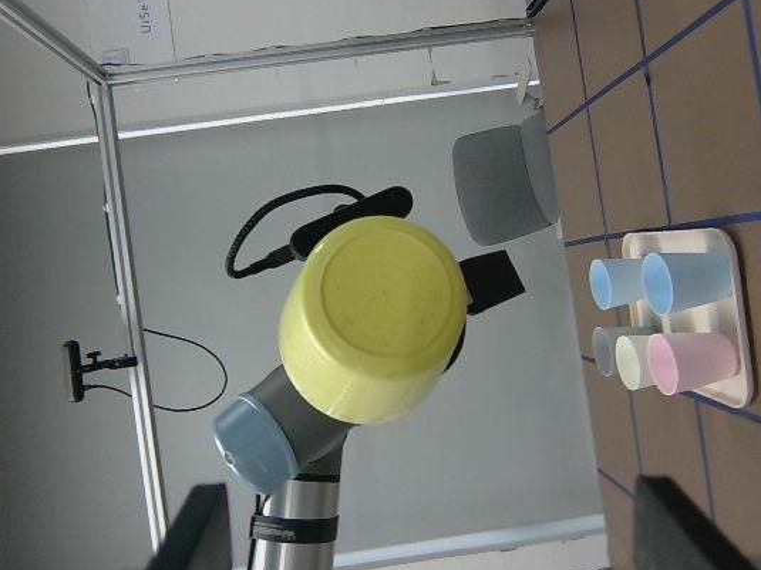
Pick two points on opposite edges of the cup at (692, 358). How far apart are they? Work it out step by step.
Physical span ≈ 6.6 cm
Opposite edges: (691, 333), (695, 388)
Apparent span = √((695 - 691)² + (388 - 333)²) = 55 px
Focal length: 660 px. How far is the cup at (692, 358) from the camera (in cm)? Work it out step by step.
Distance from the camera = focal length × physical span / apparent span = 660 × 6.6 / 55 = 79.2 cm
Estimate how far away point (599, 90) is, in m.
1.103
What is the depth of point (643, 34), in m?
0.926
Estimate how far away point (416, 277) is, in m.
0.276
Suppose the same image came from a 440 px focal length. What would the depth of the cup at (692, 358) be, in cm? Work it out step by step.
Distance from the camera = focal length × physical span / apparent span = 440 × 6.6 / 55 = 52.8 cm
